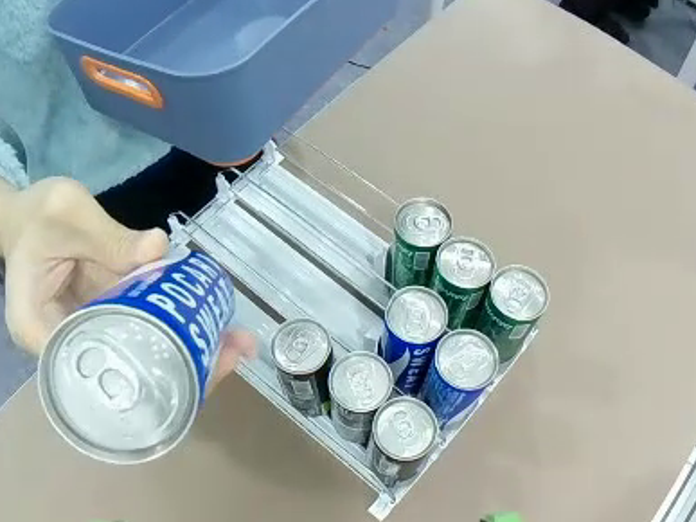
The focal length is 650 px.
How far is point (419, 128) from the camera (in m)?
0.774
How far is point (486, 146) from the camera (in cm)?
76.1
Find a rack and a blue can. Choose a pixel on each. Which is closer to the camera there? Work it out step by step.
Rack: at (303, 256), depth ≈ 70.7 cm
Blue can: at (416, 310), depth ≈ 52.4 cm
Compare the depths: 52.4 < 70.7
Closer to the camera: blue can
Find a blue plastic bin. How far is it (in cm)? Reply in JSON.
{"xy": [207, 35], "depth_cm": 55.5}
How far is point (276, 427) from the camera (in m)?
0.633
